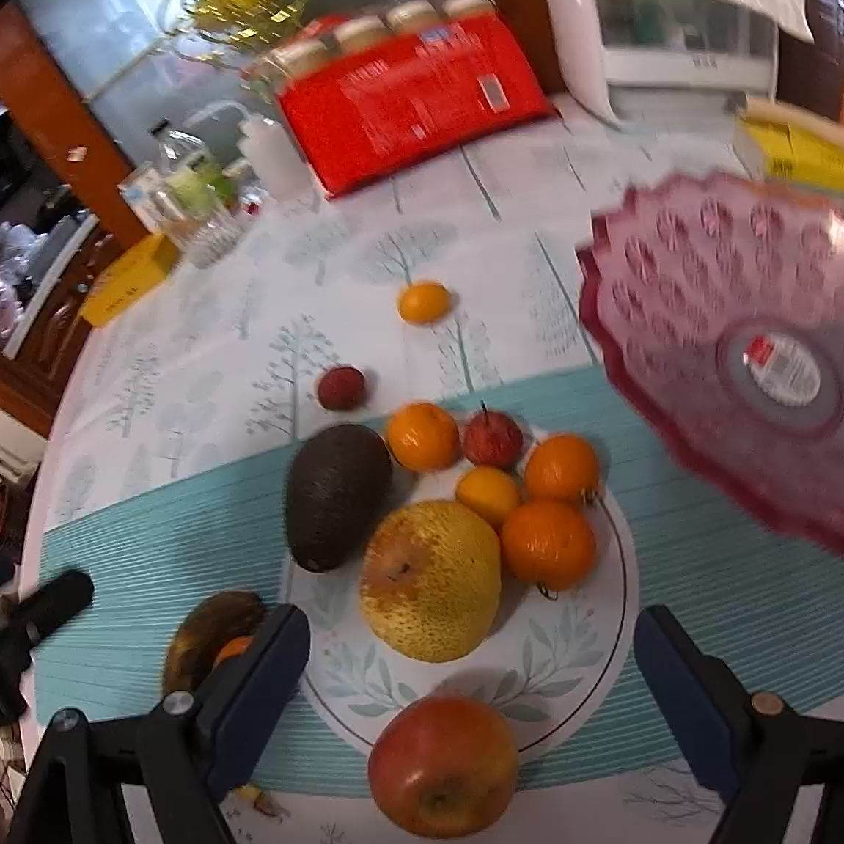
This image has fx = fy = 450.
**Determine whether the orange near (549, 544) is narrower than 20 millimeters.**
No.

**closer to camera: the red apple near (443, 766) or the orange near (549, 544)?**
red apple

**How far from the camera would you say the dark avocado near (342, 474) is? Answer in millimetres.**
217

